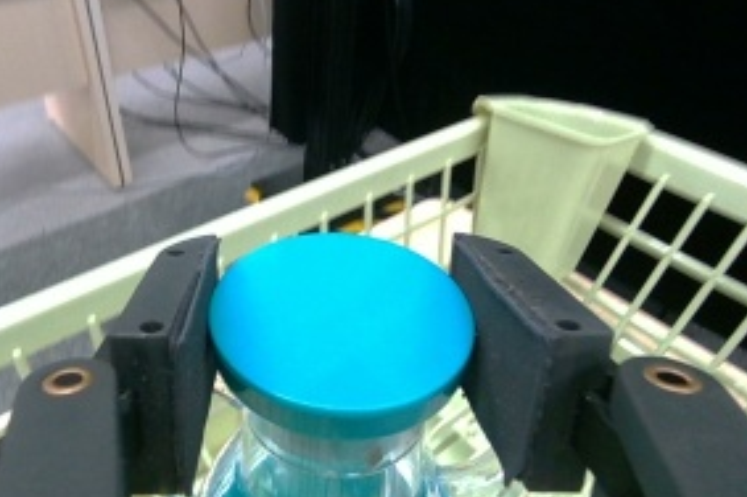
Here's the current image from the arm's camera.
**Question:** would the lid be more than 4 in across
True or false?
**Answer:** False.

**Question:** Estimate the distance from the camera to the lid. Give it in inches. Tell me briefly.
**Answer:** That's 3.2 in.

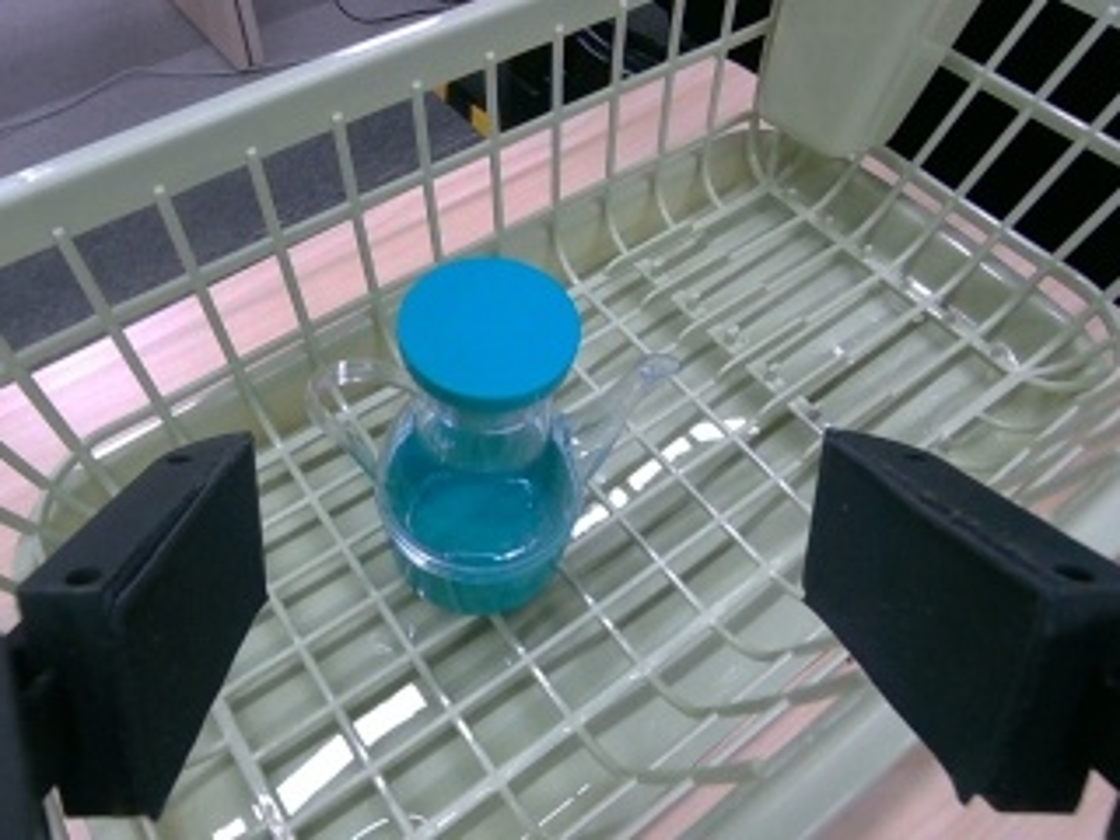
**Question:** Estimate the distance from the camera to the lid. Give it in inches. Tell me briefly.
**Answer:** That's 7.0 in.

